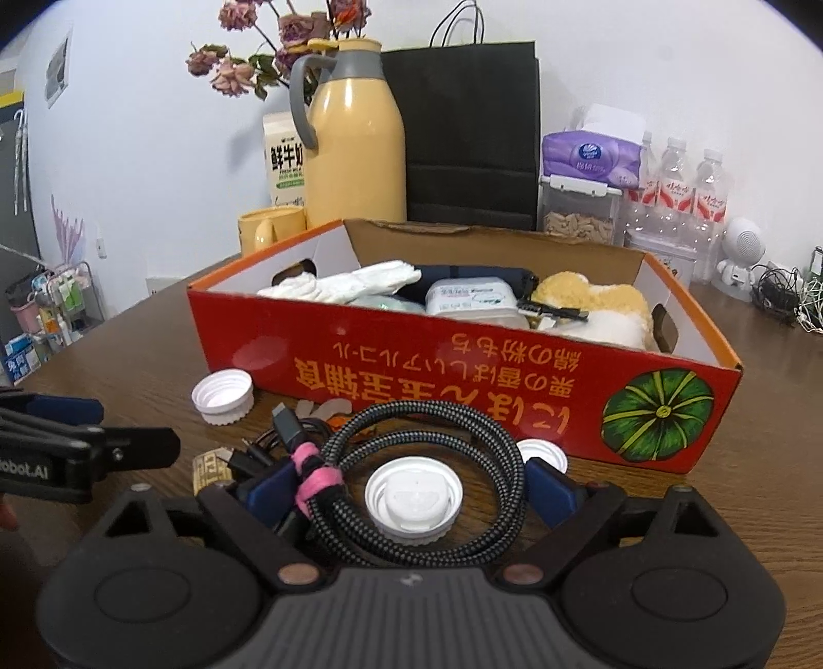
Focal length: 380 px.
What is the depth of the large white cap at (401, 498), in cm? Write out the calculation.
Physical size: about 4.0 cm
Edge pixels: (365, 492), (459, 508)
Size in the image = sqrt((459 - 365)^2 + (508 - 492)^2) = 95 px
Depth = focal length * physical size / size in the image = 380 * 4.0 / 95 = 16.0 cm
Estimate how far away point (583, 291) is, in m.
0.257
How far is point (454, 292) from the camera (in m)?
0.258
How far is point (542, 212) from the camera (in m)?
0.502
